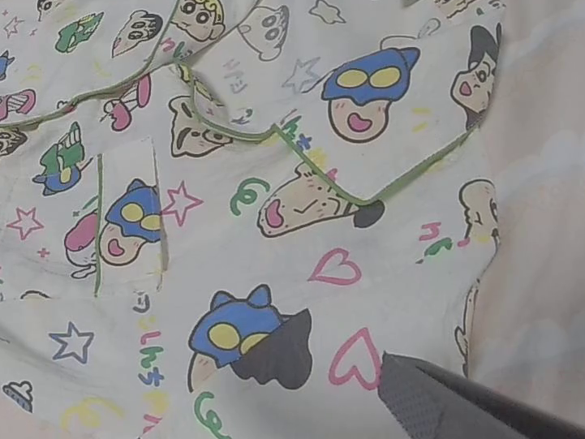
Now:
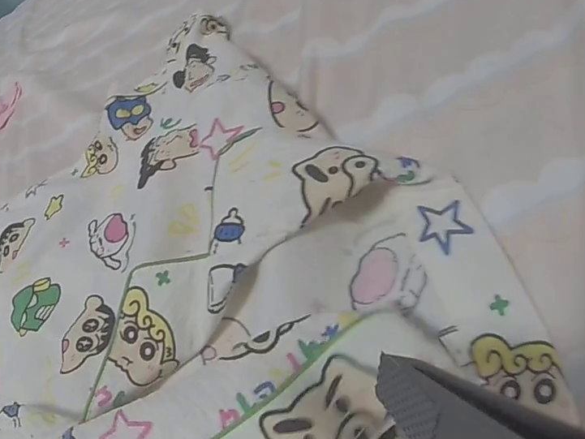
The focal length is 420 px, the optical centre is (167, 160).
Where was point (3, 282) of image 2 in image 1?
[42, 32]
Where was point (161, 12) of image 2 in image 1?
out of view
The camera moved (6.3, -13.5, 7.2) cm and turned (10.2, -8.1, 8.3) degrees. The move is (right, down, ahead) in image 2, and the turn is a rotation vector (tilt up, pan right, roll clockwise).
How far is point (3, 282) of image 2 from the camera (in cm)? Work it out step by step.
In image 1: (42, 32)
Lens distortion: too large to triangulate
Depth by eye ≈ 32.2 cm
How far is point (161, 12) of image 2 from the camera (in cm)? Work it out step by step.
In image 1: out of view, so can't triangulate
Depth by eye ≈ 50.2 cm
